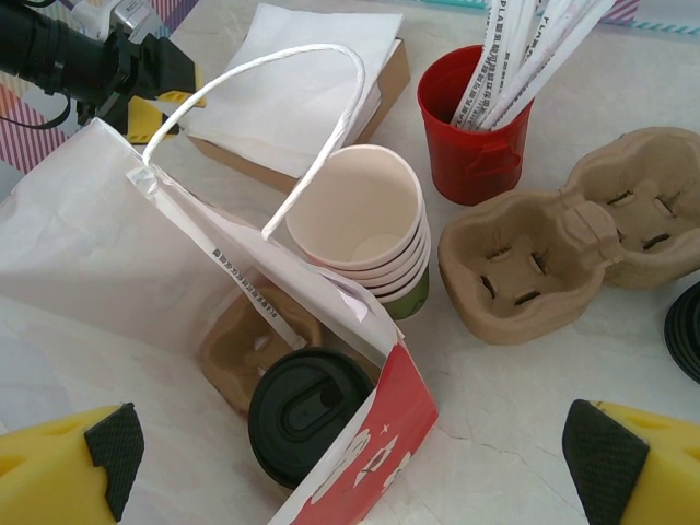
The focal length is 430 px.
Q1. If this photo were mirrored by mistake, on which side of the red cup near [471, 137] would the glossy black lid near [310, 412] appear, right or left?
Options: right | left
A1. right

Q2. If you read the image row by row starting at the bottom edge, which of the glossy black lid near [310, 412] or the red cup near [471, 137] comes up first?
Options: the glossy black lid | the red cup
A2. the glossy black lid

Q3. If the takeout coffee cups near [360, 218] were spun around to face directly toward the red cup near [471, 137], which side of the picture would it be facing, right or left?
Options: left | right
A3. right

